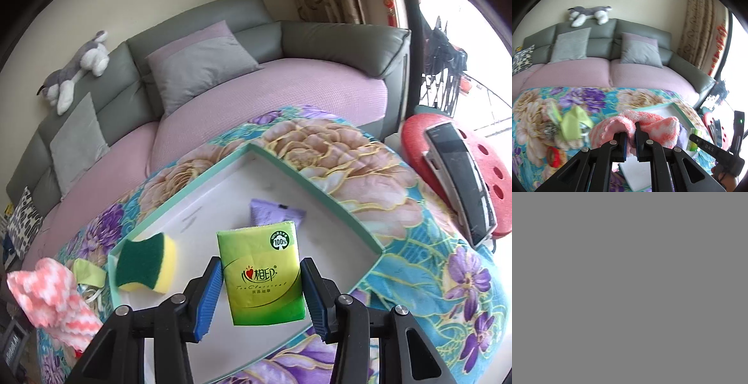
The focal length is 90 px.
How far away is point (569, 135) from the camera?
0.496 feet

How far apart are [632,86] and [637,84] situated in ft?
0.10

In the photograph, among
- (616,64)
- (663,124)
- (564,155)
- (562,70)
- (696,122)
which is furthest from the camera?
(616,64)

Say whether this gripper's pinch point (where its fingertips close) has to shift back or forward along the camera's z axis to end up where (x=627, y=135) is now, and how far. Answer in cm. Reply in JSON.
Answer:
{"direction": "back", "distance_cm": 3.4}

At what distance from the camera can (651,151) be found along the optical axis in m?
0.07

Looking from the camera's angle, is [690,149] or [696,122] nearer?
[690,149]

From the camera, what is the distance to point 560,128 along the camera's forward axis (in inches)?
6.90

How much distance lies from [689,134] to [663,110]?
149 millimetres

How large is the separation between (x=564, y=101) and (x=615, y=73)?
1.282 feet

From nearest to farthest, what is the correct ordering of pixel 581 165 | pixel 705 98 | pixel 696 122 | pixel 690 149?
pixel 581 165 → pixel 690 149 → pixel 696 122 → pixel 705 98

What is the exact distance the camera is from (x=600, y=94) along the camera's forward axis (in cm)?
37.1

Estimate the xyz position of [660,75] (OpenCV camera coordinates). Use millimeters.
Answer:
(233, -201, 649)

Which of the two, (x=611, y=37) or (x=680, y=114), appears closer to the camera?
(x=680, y=114)

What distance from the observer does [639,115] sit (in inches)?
4.77

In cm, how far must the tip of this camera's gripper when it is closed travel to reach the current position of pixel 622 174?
15.1

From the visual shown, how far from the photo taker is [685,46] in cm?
111.0

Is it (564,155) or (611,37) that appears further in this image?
(611,37)

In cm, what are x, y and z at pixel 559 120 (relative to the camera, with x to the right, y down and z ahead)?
(-16.9, 4.6, 16.8)

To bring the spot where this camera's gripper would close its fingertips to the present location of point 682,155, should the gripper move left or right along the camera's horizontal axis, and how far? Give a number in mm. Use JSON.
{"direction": "right", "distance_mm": 44}

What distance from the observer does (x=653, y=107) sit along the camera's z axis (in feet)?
1.10

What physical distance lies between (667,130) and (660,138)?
1.1cm

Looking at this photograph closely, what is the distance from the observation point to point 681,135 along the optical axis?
25.0cm

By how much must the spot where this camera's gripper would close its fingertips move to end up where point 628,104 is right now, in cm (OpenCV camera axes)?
(-0.3, -2.5, 23.0)

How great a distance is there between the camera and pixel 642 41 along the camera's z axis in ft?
2.42

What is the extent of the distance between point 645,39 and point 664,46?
39.2 centimetres

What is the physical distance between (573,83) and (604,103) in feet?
0.77

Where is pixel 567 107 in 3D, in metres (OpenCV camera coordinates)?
(-0.233, 0.021, 0.283)
